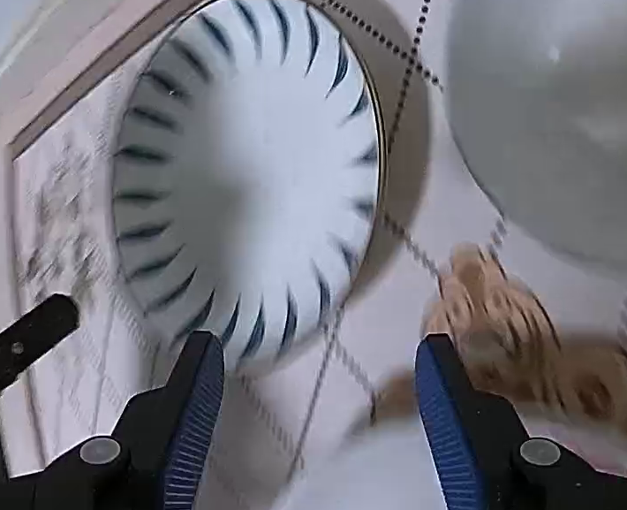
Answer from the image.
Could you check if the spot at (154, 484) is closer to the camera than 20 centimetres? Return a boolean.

true

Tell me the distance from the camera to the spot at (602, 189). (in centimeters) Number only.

14.7

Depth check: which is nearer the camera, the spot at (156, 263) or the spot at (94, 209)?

spot at (156, 263)

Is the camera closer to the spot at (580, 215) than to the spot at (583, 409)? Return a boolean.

true

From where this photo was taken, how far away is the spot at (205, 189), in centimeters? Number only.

29.9

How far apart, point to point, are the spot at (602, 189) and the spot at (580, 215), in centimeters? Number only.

1.2

